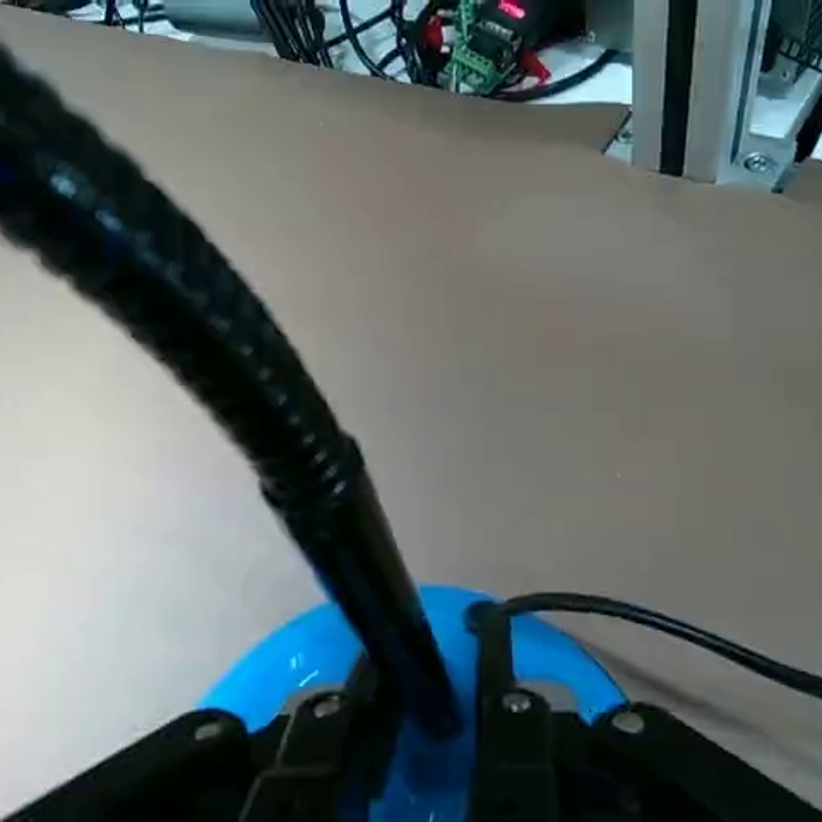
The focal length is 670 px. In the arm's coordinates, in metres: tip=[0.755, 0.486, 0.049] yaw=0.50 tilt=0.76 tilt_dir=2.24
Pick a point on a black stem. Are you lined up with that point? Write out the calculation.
Black stem: at (240, 413)
Going straight down, the gripper lands at: (445, 646)
Offset right in the image: about 0.003 m
Offset up in the image: about -0.011 m, ignoring height (the point only appears above the landing spot because of the viewpoint)
Image right, in the arm's axes = (cos(yaw), sin(yaw)) = (cos(0.50), sin(0.50)) = (0.878, 0.479)
Image up, in the arm's axes = (-sin(yaw), cos(yaw)) = (-0.479, 0.878)
Move = offset right * image right + offset up * image up = 0.003 * (0.878, 0.479) + (-0.011) * (-0.479, 0.878) = (0.008, -0.008) m
Target = tip + move = (0.755, 0.486) + (0.008, -0.008) = (0.763, 0.478) m
Length of the move = sqrt(0.008^2 + (-0.008)^2) = 0.011 m
Lined up (within 0.02 m)? 0.011 < 0.02, so yes
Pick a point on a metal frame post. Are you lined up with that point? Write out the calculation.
Metal frame post: at (704, 88)
Going straight down, the gripper lands at: (445, 646)
Offset right in the image: about 0.096 m
Offset up in the image: about 0.197 m
Image right, in the arm's axes = (cos(yaw), sin(yaw)) = (cos(0.50), sin(0.50)) = (0.878, 0.479)
Image up, in the arm's axes = (-sin(yaw), cos(yaw)) = (-0.479, 0.878)
Move = offset right * image right + offset up * image up = 0.096 * (0.878, 0.479) + 0.197 * (-0.479, 0.878) = (-0.010, 0.219) m
Target = tip + move = (0.755, 0.486) + (-0.010, 0.219) = (0.745, 0.705) m
Length of the move = sqrt((-0.010)^2 + 0.219^2) = 0.219 m
Lined up (within 0.02 m)? 0.219 >= 0.02, so no
